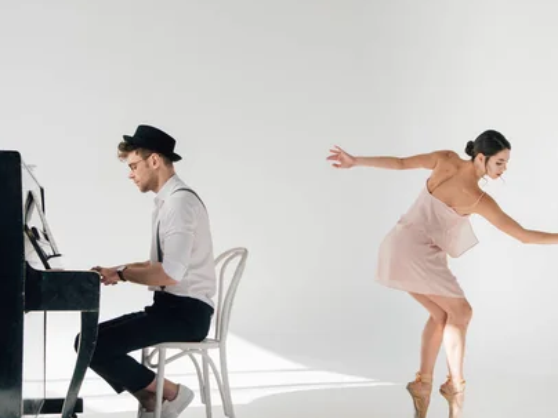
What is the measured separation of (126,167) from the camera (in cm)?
720

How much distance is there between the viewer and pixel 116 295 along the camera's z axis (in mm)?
7202

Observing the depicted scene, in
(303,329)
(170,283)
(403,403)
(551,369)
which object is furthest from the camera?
(303,329)

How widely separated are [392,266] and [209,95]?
332cm

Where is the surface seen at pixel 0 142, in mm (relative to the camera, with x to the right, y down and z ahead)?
(-1703, -406, 6932)

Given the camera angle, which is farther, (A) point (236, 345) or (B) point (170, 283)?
(A) point (236, 345)

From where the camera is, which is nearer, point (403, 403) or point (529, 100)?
point (403, 403)

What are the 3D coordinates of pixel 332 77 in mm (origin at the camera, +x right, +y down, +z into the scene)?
(366, -902, 7691)

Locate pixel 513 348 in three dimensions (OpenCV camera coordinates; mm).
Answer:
(1381, 824, 6555)

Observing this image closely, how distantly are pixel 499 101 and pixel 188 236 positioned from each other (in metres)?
3.58

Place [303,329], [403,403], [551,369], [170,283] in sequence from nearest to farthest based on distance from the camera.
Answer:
[170,283] → [403,403] → [551,369] → [303,329]

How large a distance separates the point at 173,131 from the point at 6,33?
119cm

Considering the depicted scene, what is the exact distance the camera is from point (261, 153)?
7.49 meters

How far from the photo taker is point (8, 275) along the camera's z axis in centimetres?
322

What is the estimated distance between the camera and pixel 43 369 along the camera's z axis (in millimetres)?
4453

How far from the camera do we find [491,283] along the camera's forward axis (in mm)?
6915

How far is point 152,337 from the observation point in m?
3.77

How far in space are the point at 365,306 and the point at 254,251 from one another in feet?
2.76

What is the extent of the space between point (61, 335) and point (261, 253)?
4.67 feet

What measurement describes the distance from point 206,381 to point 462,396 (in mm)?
1010

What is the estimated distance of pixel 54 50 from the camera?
709 cm

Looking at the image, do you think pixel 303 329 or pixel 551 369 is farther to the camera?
pixel 303 329

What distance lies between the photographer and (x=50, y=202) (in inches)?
278
